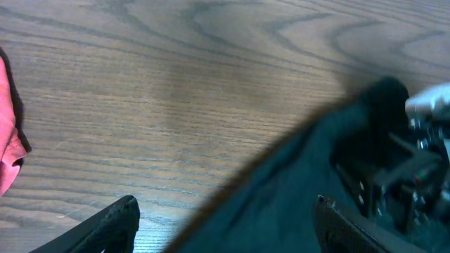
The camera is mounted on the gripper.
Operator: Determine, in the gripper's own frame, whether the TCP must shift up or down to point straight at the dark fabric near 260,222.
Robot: down
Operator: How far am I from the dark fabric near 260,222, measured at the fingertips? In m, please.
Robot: approximately 0.19 metres
